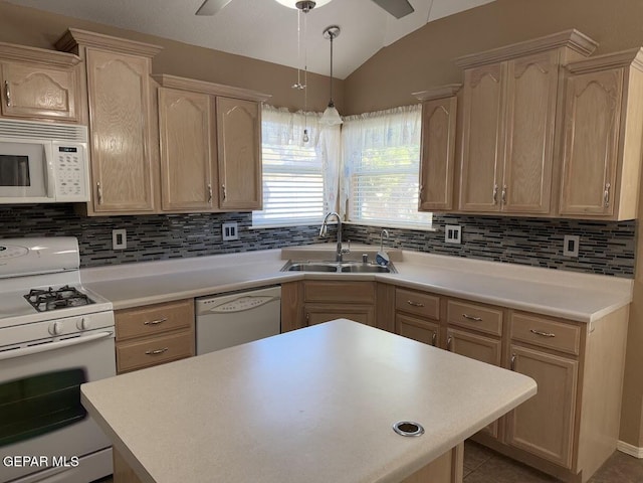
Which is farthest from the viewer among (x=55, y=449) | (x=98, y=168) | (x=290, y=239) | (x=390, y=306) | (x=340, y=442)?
(x=290, y=239)

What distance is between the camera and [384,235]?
3799mm

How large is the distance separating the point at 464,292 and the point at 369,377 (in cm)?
138

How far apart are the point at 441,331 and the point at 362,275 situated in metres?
0.63

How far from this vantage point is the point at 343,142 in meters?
4.05

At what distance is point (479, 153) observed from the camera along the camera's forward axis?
9.01ft

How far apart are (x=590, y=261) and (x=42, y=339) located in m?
2.85

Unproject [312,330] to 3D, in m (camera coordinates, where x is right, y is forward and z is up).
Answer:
(-0.03, 1.78, -0.35)

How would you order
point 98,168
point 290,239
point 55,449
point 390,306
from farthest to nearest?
point 290,239 > point 390,306 > point 98,168 > point 55,449

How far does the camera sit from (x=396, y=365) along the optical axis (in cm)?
142

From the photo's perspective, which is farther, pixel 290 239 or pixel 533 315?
pixel 290 239

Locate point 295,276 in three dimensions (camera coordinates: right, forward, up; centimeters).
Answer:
(-17, 302, -23)

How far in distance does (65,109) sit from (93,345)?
1194 millimetres

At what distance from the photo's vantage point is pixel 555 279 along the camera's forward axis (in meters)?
2.73

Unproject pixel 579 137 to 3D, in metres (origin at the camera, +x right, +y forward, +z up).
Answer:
(1.32, 2.34, 0.53)

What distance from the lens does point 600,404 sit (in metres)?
2.32

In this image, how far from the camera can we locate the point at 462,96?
2.84 meters

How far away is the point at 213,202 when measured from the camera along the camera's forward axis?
2967 millimetres

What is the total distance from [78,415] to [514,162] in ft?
8.54

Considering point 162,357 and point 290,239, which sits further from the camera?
point 290,239

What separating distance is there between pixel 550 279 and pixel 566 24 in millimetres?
1484

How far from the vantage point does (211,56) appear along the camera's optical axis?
3.20 metres

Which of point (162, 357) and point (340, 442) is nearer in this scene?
point (340, 442)
